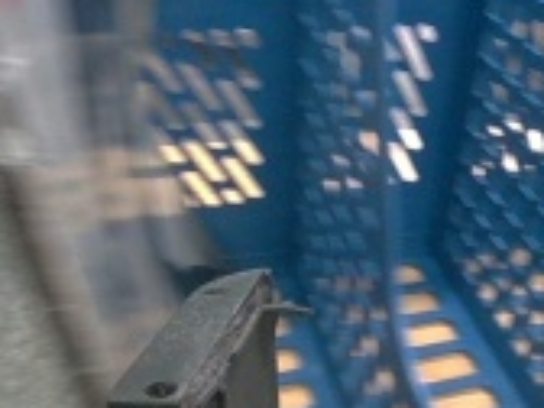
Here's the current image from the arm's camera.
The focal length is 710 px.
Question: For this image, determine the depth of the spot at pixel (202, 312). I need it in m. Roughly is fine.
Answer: 0.09 m.

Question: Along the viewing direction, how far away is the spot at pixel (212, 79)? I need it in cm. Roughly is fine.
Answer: 32 cm.

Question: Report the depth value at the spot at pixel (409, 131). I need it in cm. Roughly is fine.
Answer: 35 cm.

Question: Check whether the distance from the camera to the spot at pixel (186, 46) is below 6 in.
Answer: No.

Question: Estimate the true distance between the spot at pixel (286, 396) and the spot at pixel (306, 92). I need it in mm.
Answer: 135 mm.

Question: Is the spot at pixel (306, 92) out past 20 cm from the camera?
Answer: Yes.

